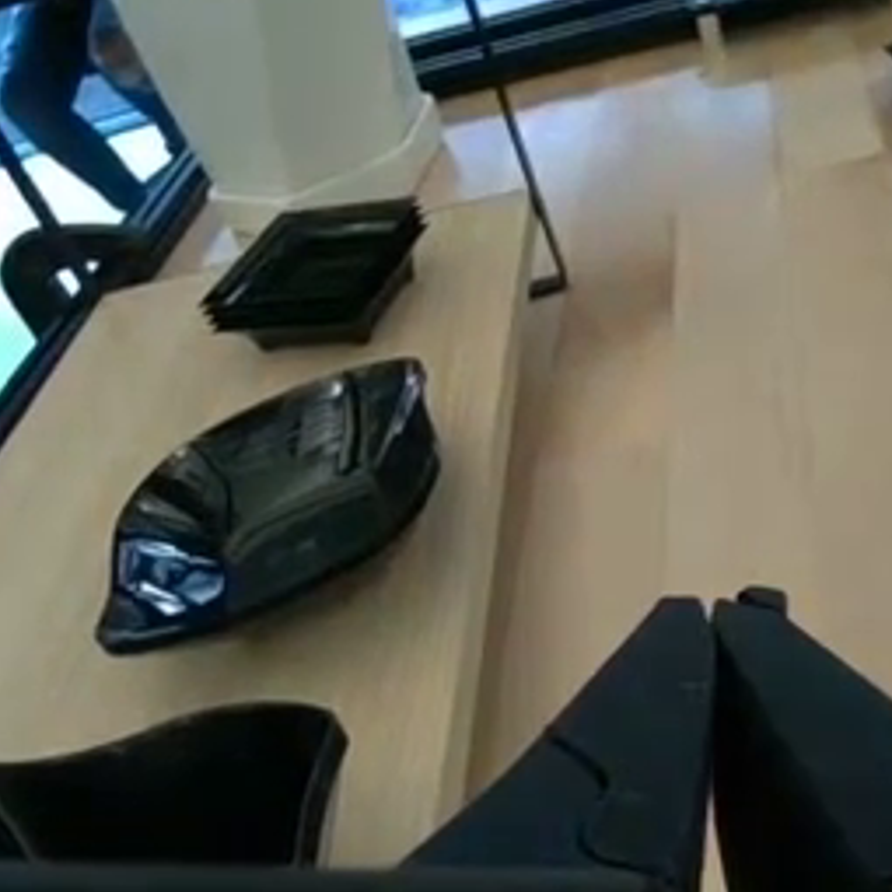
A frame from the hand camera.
How wide must the gripper open to fit around the leaf-like plate @ (278,494)? 9.2 cm.
what depth is the flat square @ (316,264) at 39.8 cm.
Looking at this photo, is the pot @ (278,36) or the leaf-like plate @ (278,494) farther from where the picture was taken? The pot.
how far away is the pot @ (278,36) from the flat square @ (316,264) 18.9 cm.
